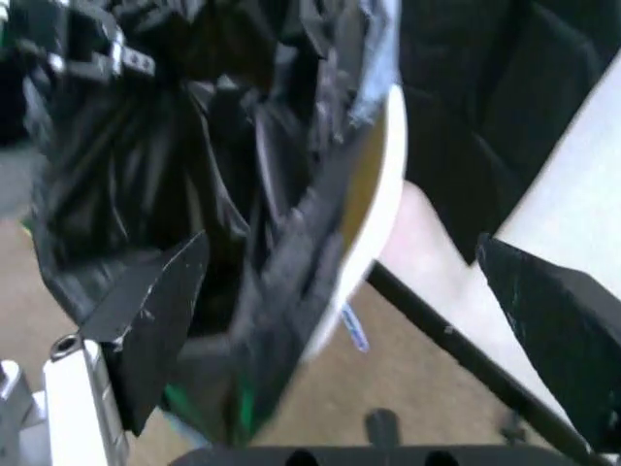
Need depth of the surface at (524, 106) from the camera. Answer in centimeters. 32.7 centimeters
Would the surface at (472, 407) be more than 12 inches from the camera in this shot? yes
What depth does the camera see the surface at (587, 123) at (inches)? 13.6 inches
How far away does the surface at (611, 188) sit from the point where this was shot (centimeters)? 35.6 centimeters
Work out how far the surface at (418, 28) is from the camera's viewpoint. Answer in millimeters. 389 millimeters
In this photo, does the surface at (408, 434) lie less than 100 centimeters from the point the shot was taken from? yes
